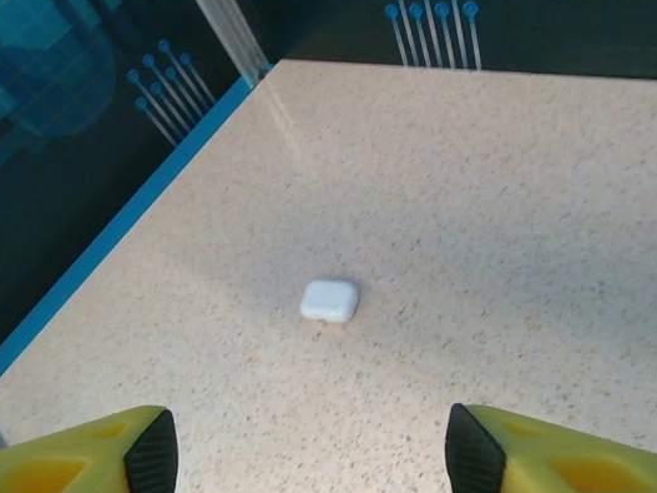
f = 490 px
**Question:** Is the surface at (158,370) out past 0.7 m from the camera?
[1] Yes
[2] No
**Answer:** [2]

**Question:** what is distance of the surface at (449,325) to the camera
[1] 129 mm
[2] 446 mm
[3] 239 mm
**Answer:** [2]

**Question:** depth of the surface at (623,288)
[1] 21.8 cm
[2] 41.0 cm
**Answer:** [2]

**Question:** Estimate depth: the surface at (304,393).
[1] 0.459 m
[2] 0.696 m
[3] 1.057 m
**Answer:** [1]

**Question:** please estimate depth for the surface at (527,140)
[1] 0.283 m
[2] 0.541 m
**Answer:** [2]

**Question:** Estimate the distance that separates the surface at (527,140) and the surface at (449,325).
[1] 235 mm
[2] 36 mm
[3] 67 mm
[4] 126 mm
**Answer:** [1]

